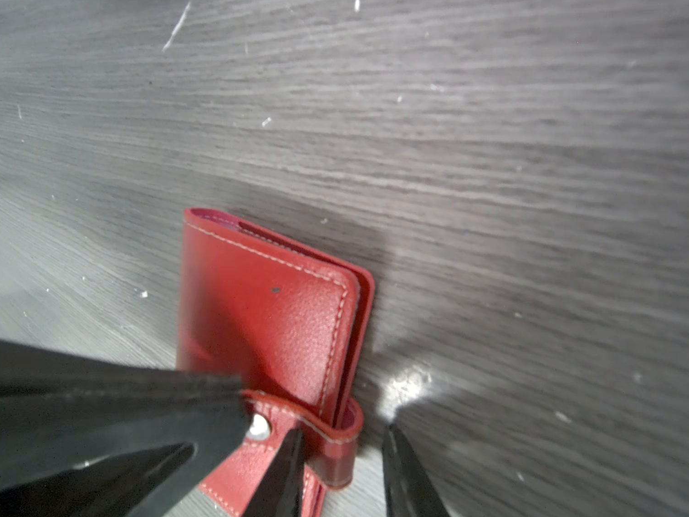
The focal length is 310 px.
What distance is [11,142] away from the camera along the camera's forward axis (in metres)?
0.24

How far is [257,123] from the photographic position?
10.7 centimetres

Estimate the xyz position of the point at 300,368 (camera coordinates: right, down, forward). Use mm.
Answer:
(-13, 30, 88)

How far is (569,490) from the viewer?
71 millimetres

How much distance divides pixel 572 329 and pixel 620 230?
0.86 inches

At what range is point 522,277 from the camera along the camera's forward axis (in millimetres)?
71

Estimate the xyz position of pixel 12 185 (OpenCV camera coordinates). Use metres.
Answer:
(-0.263, -0.054, 0.252)

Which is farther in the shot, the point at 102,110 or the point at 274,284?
the point at 102,110

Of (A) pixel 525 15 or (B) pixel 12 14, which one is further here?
(B) pixel 12 14

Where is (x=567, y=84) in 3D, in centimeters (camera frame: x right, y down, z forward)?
(4.6, -3.4, 6.2)

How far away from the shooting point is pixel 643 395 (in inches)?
2.43

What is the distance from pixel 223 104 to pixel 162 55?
0.04 meters

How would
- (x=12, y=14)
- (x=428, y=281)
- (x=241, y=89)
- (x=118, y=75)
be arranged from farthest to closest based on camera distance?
(x=12, y=14)
(x=118, y=75)
(x=241, y=89)
(x=428, y=281)

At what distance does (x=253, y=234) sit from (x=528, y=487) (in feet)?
0.35

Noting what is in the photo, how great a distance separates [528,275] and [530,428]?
0.04m

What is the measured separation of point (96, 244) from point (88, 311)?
0.05 meters

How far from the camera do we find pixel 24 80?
0.21 m

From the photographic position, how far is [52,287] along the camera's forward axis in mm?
234

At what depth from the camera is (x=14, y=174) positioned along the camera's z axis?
0.24 m

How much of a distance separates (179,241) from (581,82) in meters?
0.15

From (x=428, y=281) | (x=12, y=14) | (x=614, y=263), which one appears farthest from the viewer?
(x=12, y=14)

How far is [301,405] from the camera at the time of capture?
0.293ft

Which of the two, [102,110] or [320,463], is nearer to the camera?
[320,463]
